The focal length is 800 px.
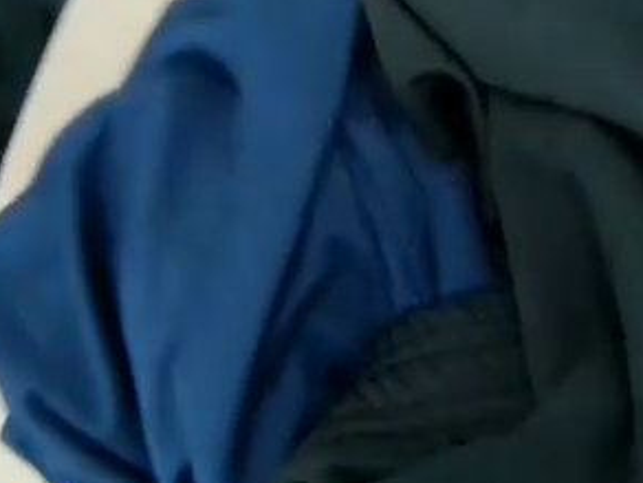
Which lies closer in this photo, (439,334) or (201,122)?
(439,334)

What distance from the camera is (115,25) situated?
39.4 centimetres

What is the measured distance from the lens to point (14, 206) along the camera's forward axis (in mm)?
266

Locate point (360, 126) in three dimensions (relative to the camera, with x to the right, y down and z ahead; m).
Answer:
(0.010, -0.030, 0.210)

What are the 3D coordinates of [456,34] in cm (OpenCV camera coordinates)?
(3.1, -5.0, 18.5)

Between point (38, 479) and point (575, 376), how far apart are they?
0.287 meters

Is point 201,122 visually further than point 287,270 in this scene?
Yes

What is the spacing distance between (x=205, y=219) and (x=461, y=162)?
0.070m

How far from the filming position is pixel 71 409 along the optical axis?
0.817 ft

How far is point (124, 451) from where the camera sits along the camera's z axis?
25.1cm

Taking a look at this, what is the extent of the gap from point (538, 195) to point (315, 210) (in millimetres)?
59

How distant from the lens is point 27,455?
26.4cm

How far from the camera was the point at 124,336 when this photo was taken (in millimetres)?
248

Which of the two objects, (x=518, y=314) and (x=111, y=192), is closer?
(x=518, y=314)

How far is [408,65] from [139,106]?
0.089 metres

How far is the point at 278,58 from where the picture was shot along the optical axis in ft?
0.722

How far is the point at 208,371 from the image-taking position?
20.5 centimetres

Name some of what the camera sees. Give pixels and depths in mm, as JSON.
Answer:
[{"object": "dark navy garment", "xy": [181, 294], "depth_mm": 215}]
